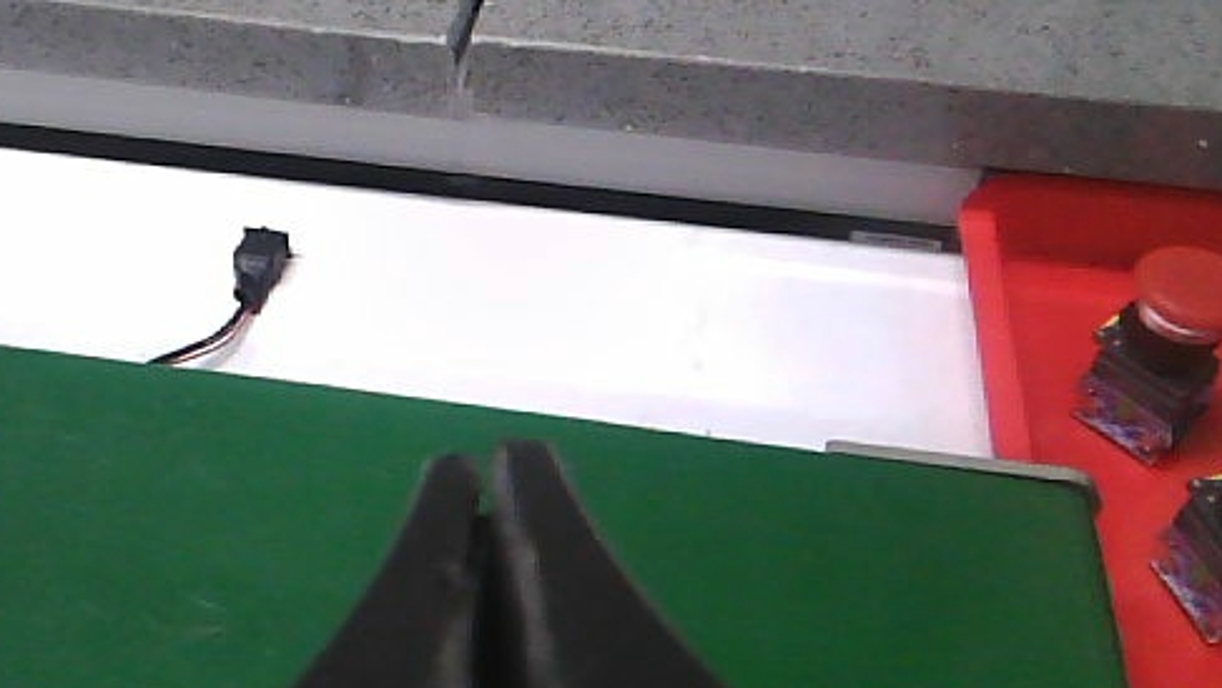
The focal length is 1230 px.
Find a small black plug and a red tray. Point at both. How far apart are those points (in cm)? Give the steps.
Small black plug: pixel (262, 257), depth ≈ 53.1 cm
Red tray: pixel (1052, 244), depth ≈ 52.1 cm
Gap across the image ≈ 33.4 cm
Depth gap = 53.1 − 52.1 = 1.0 cm
Straight-line distance = √(gap across the image² + depth gap²) = √(33.4² + 1.0²) = 33.4 cm
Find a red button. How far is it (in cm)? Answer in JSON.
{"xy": [1193, 287], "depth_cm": 41.3}
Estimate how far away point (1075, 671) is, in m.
0.326
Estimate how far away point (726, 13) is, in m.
0.514
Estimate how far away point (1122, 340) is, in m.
0.439
